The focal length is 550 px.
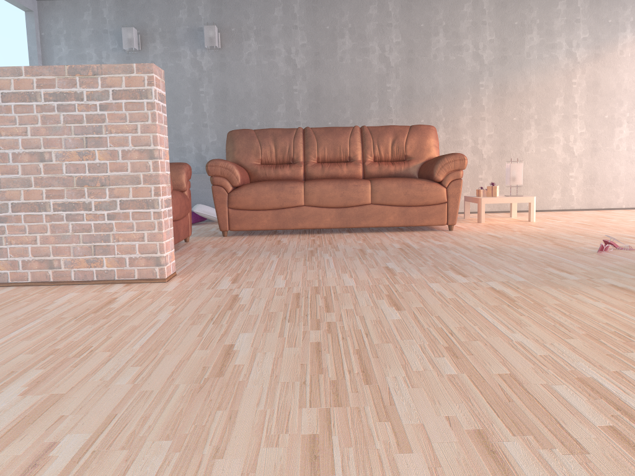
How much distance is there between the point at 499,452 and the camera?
1022 millimetres

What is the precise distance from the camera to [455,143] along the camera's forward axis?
628 cm

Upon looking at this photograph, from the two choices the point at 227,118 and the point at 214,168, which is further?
the point at 227,118

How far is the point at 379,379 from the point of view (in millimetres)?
1391

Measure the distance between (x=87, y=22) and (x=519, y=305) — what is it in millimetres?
5809

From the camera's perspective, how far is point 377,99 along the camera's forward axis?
622cm

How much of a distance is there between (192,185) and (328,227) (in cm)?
217

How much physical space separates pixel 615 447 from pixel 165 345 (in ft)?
4.07

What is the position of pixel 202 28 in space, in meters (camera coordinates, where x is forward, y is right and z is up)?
(6.10, -1.28, 2.32)

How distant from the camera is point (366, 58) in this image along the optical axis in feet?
20.2

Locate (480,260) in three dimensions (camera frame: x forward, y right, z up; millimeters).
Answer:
(3156, 938, -126)

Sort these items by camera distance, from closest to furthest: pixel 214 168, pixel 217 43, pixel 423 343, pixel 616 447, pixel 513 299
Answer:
pixel 616 447 → pixel 423 343 → pixel 513 299 → pixel 214 168 → pixel 217 43

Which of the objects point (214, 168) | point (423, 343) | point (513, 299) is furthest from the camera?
point (214, 168)

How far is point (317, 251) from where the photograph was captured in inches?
144

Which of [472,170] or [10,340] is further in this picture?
[472,170]

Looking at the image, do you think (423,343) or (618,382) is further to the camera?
(423,343)

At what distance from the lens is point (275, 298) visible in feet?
7.61

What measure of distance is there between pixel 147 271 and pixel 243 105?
3.86 meters

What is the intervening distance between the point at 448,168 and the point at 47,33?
4.66 m

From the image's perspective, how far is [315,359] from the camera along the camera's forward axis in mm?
1550

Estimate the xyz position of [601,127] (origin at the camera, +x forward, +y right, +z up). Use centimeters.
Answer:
(628, 325, 126)

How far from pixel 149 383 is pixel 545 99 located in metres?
6.02

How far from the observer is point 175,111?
6202 mm
